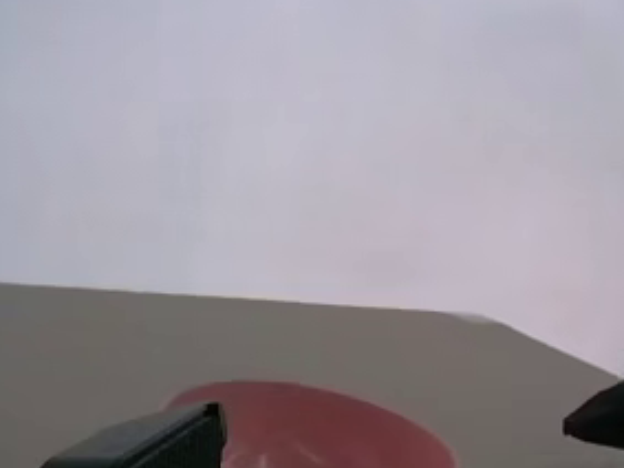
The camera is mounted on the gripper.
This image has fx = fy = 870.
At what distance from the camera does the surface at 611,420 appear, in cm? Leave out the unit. 37.3
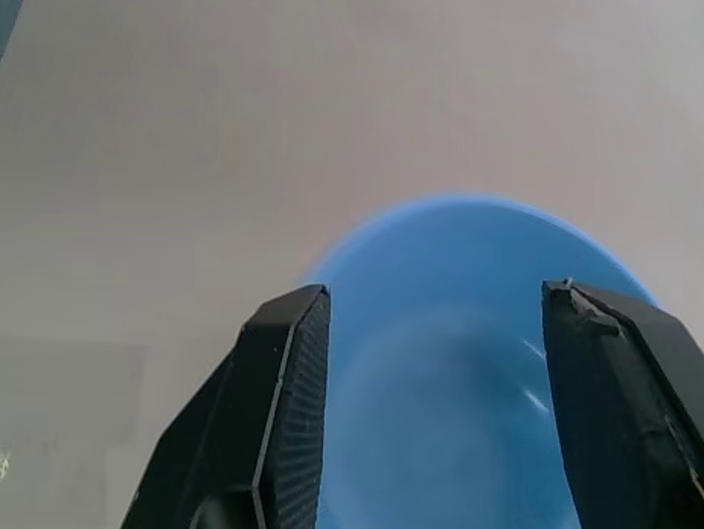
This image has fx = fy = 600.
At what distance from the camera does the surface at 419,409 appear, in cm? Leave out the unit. 16.0
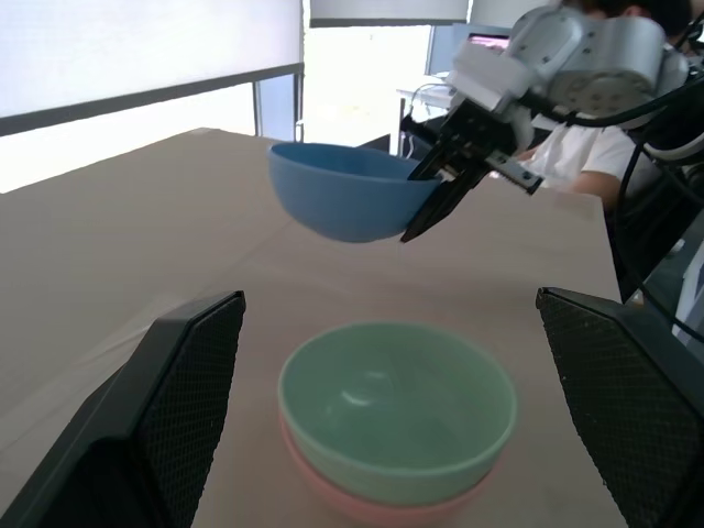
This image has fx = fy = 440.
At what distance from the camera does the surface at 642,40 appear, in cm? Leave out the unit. 28.8
